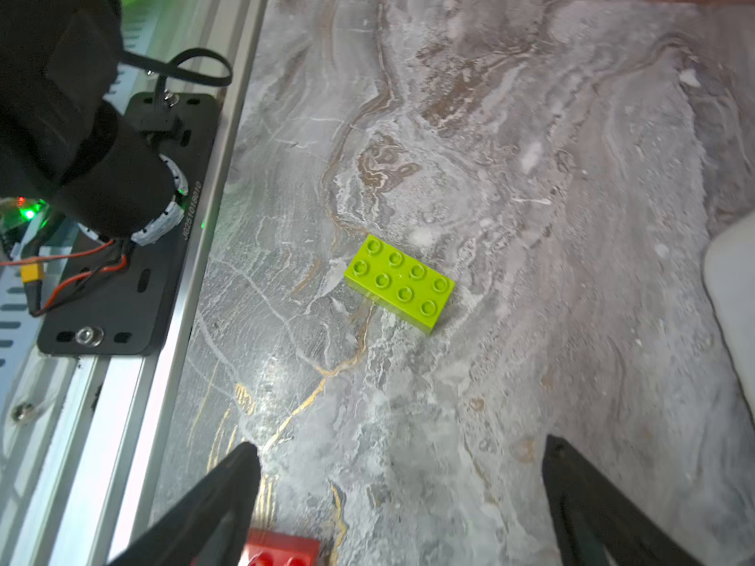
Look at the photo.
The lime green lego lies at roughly 19.5 cm from the camera.
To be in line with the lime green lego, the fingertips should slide 0.6 cm to the left.
